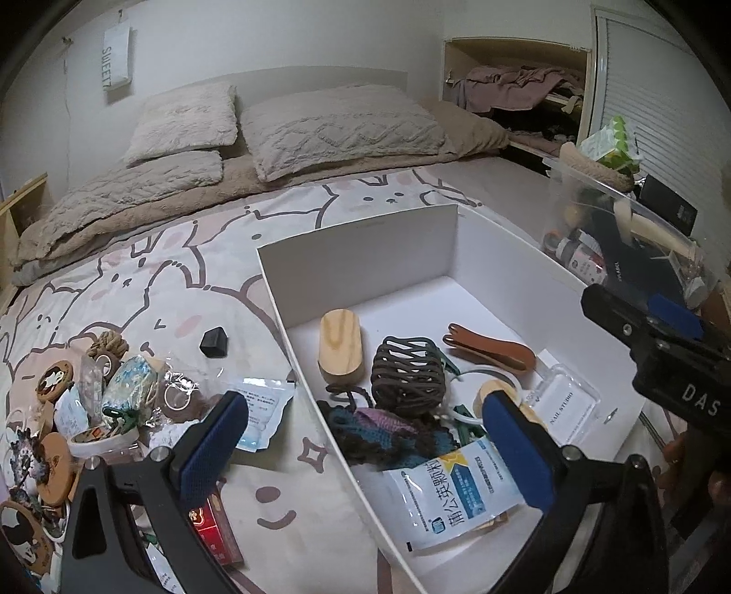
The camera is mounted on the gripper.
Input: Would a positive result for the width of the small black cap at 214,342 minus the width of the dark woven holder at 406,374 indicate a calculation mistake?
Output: yes
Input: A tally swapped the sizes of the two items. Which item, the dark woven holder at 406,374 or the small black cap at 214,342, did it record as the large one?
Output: the small black cap
